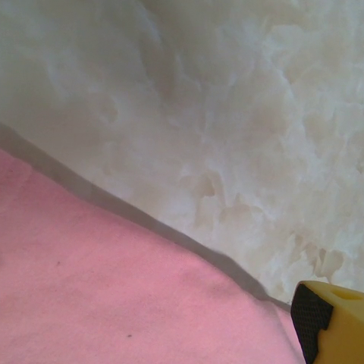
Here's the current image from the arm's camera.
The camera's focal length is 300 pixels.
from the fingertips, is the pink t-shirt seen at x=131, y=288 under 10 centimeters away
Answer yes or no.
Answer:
Yes
